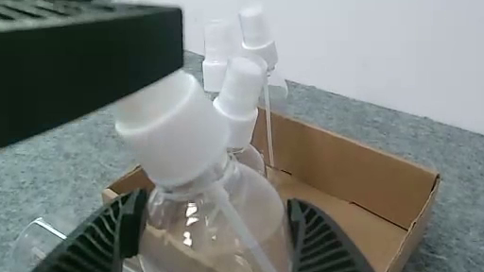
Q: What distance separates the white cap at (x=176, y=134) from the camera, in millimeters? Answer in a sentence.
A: The distance from the camera to the white cap at (x=176, y=134) is 93 mm.
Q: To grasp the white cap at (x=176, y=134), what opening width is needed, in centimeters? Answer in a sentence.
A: Measured across, the white cap at (x=176, y=134) comes to 2 cm.
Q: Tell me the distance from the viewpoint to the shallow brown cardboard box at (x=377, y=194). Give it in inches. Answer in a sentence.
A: The depth of the shallow brown cardboard box at (x=377, y=194) is 12 in.
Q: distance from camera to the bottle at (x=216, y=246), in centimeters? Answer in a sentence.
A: In this image, the depth of the bottle at (x=216, y=246) is roughly 10 cm.
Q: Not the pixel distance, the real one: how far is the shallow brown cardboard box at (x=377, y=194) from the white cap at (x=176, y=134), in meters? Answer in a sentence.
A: The real-world distance between the shallow brown cardboard box at (x=377, y=194) and the white cap at (x=176, y=134) is approximately 0.24 m.
